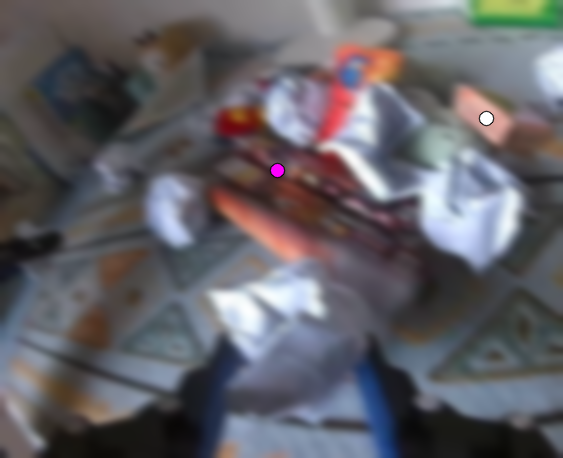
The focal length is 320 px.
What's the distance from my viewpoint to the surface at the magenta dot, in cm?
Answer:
roughly 22.1 cm
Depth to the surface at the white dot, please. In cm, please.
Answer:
roughly 14.7 cm
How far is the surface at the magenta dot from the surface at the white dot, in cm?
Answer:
roughly 14.0 cm
